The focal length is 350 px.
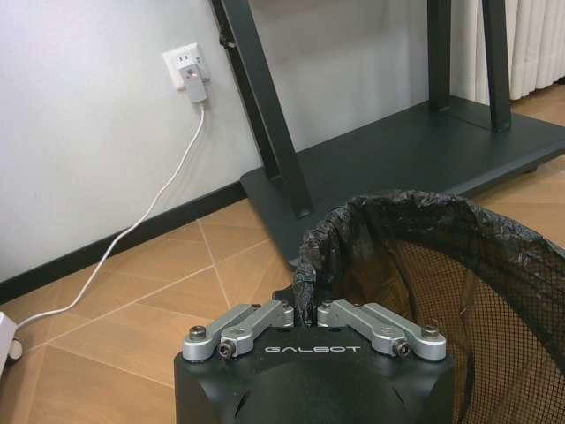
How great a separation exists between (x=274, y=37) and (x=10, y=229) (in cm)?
81.2

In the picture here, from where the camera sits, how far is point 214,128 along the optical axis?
91.9cm

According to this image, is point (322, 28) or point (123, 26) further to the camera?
point (322, 28)

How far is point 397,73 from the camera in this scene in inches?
41.17

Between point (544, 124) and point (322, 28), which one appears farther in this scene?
point (322, 28)

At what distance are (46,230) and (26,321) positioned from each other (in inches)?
8.91

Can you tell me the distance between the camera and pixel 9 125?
753 mm

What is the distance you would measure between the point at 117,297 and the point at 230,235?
0.309 metres

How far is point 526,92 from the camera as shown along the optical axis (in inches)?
41.44

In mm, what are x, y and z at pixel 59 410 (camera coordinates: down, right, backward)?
(346, -404, -619)

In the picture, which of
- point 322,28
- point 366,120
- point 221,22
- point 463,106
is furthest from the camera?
point 366,120

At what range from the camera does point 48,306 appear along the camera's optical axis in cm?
86.3

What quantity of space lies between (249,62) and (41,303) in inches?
31.28

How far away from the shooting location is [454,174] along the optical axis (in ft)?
2.436

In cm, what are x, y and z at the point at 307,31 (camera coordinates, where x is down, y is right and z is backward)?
(-48.1, 5.9, -89.2)

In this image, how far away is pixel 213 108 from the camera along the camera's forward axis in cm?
89.3

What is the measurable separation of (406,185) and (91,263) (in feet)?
2.787

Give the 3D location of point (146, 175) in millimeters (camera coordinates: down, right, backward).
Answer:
(-111, -363, -913)

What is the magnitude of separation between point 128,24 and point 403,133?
0.715 meters

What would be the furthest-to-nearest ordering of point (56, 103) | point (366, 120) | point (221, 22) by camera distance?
point (366, 120), point (56, 103), point (221, 22)

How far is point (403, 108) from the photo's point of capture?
111.2 cm

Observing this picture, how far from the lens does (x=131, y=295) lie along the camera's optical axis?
824mm
